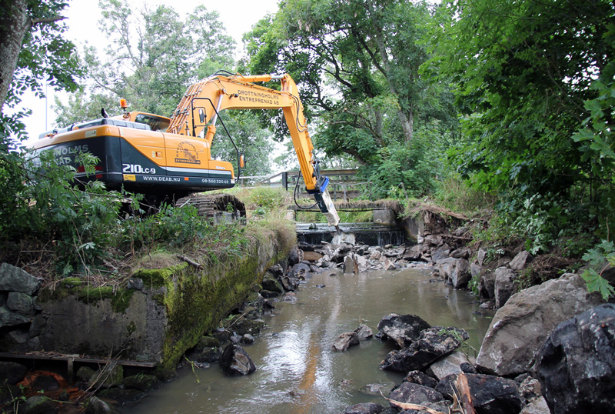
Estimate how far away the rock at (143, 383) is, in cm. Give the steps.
Edges: (123, 382), (158, 382)
Physical size ≈ 30.9 cm
Size in pixels = 158 − 123 = 35 px
Focal length ≈ 400 px
Distance = focal length × physical size ÷ size in pixels = 400 × 30.9 ÷ 35 = 353.1 cm
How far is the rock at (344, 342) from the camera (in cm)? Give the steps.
Edges: (332, 348), (357, 335)
Physical size ≈ 32.1 cm
Size in pixels = √((357 − 332)² + (348 − 335)²) = 28 px
Distance = focal length × physical size ÷ size in pixels = 400 × 32.1 ÷ 28 = 458.6 cm
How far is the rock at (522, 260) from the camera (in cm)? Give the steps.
Edges: (511, 269), (529, 252)
Physical size ≈ 31.8 cm
Size in pixels = √((529 − 511)² + (269 − 252)²) = 25 px
Distance = focal length × physical size ÷ size in pixels = 400 × 31.8 ÷ 25 = 508.8 cm
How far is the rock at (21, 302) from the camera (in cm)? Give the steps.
Edges: (6, 303), (33, 303)
Physical size ≈ 24.3 cm
Size in pixels = 33 − 6 = 27 px
Distance = focal length × physical size ÷ size in pixels = 400 × 24.3 ÷ 27 = 360.0 cm
